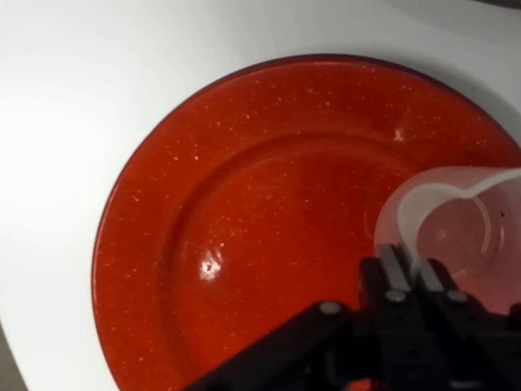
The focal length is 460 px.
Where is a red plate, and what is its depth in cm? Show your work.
Position in the image: (264, 173)
Endpoints: (93, 295), (464, 98)
Apparent size = √((464 − 93)² + (295 − 98)²) = 420 px
True size ≈ 22.4 cm
Depth = focal length × true size / apparent size = 460 × 22.4 / 420 = 24.5 cm
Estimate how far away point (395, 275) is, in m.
0.14
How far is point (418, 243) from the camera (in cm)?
24.7
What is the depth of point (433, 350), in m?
0.10
